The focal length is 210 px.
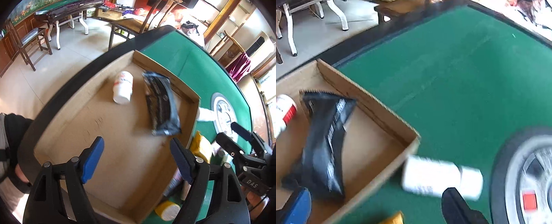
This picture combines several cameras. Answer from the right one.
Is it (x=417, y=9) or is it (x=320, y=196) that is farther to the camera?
(x=417, y=9)

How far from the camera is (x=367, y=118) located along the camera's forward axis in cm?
27.2

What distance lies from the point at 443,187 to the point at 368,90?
0.184m

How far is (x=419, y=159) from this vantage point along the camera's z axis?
0.209 m

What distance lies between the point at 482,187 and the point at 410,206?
8.6 cm

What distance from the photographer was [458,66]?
0.360 meters

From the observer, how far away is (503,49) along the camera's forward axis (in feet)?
1.371

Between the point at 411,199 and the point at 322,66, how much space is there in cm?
23.0

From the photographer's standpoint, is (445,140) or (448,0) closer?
(445,140)

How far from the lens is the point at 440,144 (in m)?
0.257

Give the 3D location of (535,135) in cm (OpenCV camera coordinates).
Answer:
(18.2, 3.0, 27.5)

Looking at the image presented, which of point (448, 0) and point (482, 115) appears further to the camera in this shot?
point (448, 0)

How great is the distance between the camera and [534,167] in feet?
0.791

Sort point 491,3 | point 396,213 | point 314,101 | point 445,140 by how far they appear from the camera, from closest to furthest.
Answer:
point 396,213
point 314,101
point 445,140
point 491,3

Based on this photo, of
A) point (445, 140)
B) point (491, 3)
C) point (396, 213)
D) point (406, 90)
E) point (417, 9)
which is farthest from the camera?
point (491, 3)

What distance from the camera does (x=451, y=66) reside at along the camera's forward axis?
36.0 cm

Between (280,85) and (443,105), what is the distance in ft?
0.786

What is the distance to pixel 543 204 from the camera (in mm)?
209

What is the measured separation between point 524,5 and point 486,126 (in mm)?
1843

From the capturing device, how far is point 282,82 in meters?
0.263

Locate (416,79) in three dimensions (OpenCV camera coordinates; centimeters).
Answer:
(0.5, -5.1, 33.1)

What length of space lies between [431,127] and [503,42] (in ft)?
1.016

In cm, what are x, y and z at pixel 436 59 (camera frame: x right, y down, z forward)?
(4.2, -9.4, 37.0)
